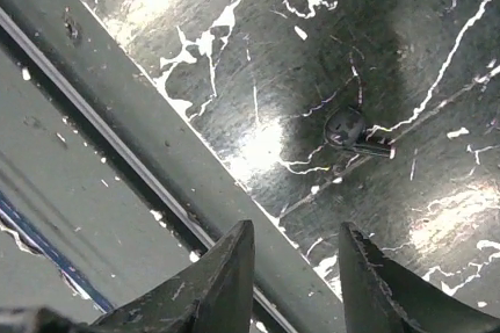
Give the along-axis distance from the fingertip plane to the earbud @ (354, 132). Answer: 0.052 m.
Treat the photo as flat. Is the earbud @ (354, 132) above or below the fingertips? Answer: Above.
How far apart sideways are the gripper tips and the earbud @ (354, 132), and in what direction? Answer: 0.025 m to the right.
